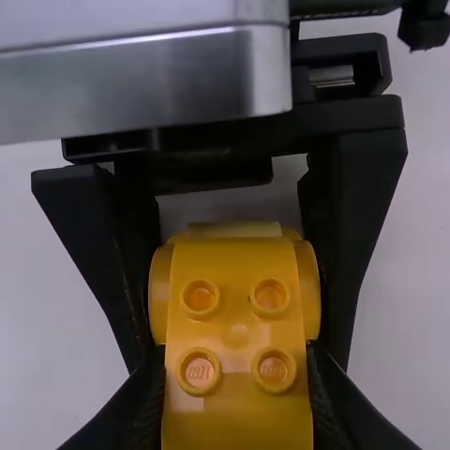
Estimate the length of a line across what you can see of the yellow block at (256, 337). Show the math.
Real size ~ 4.1 cm
Opposite edges: (155, 337), (315, 337)
Size in pixels = 315 - 155 = 160 px
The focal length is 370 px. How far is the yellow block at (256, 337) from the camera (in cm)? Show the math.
Distance from the camera = focal length * real size / size in pixels = 370 * 4.1 / 160 = 9.5 cm
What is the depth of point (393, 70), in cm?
19.6
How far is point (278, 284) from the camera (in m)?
0.088
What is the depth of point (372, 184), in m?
0.091
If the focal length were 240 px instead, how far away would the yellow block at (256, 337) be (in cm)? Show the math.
Distance from the camera = focal length * real size / size in pixels = 240 * 4.1 / 160 = 6.1 cm
